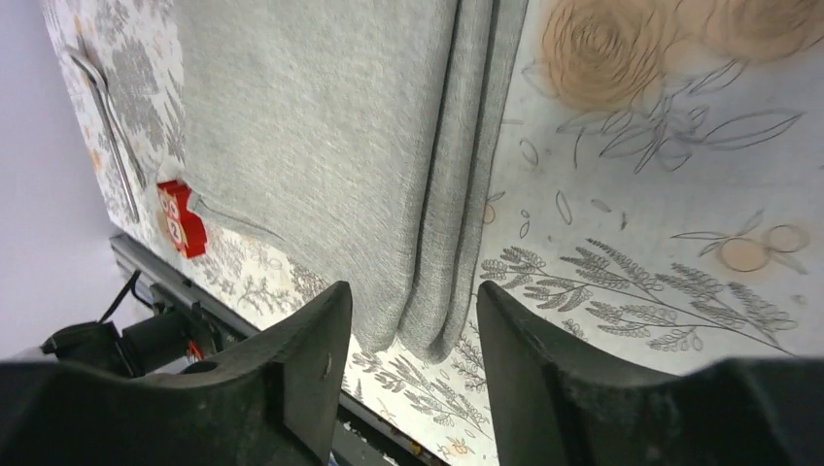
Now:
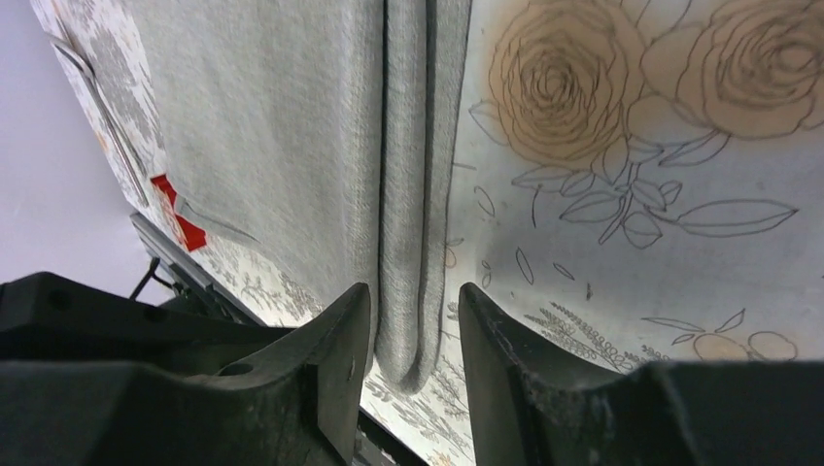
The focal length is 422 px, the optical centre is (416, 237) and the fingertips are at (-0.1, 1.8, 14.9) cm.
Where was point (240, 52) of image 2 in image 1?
[298, 40]
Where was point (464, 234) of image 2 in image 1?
[506, 187]
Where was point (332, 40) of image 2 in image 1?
[401, 18]
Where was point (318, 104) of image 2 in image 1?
[374, 79]
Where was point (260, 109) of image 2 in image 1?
[310, 90]
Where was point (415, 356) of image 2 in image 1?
[443, 324]
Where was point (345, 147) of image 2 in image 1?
[410, 103]
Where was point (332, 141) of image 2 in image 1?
[386, 110]
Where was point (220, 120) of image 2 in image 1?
[255, 113]
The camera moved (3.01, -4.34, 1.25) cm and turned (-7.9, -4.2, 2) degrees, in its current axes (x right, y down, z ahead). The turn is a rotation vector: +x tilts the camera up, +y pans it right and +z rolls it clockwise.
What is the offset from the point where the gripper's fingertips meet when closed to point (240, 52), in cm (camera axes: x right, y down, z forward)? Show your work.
Match in image 1: (298, 40)
Lens distortion: small
With the camera's turn undone = (298, 40) rotated by (7.9, 4.2, -2) degrees = (315, -27)
Shift in y = -27 − 52 = -79 px
Pixels from centre = -27 − 237 = -264 px
Depth = (focal length × move down − pixels from centre × move ahead) ÷ shift = (422 × (-4.34) − (-264) × 1.25) ÷ (-79) = (-1831.48 − (-330)) ÷ (-79) = -1501.48 ÷ (-79) = 19.0 cm
Right of the camera = (x − centre x) × depth ÷ focal length = (240 − 416) × 19.0 ÷ 422 = -7.9 cm
Down from the camera = (y − centre y) × depth ÷ focal length = (52 − 237) × 19.0 ÷ 422 = -8.3 cm
Offset = (right, down, depth) − fingertips = (-7.9, -8.3, 19.0) − (-0.1, 1.8, 14.9) = (-7.8, -10.1, 4.1) cm
Is that point where the fingertips would close? no
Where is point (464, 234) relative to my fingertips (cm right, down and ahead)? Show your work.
Match in image 1: (506, 187)
Lens distortion: small
With the camera's turn undone = (506, 187) rotated by (7.9, 4.2, -2) degrees = (539, 121)
Shift in y = 121 − 234 = -113 px
Pixels from centre = 121 − 237 = -116 px
Depth = (focal length × move down − pixels from centre × move ahead) ÷ shift = (422 × (-4.34) − (-116) × 1.25) ÷ (-113) = (-1831.48 − (-145)) ÷ (-113) = -1686.48 ÷ (-113) = 14.9 cm
Right of the camera = (x − centre x) × depth ÷ focal length = (464 − 416) × 14.9 ÷ 422 = 1.7 cm
Down from the camera = (y − centre y) × depth ÷ focal length = (234 − 237) × 14.9 ÷ 422 = -0.1 cm
Offset = (right, down, depth) − fingertips = (1.7, -0.1, 14.9) − (-0.1, 1.8, 14.9) = (1.8, -1.9, 0.0) cm
Is that point where the fingertips would close? maybe
